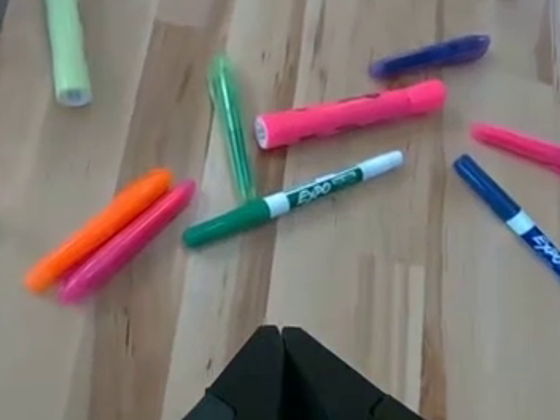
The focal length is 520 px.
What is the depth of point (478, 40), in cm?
32.9
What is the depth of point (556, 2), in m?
0.365
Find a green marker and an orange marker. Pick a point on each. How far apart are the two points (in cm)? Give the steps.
Green marker: pixel (274, 206), depth ≈ 27.2 cm
Orange marker: pixel (147, 190), depth ≈ 26.2 cm
Offset across the image ≈ 6.6 cm
Depth offset = 27.2 − 26.2 = 1.0 cm
Distance = √(offset across the image² + depth offset²) = √(6.6² + 1.0²) = 6.7 cm
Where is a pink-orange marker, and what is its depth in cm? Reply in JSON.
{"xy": [288, 126], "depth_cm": 28.0}
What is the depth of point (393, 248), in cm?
29.0
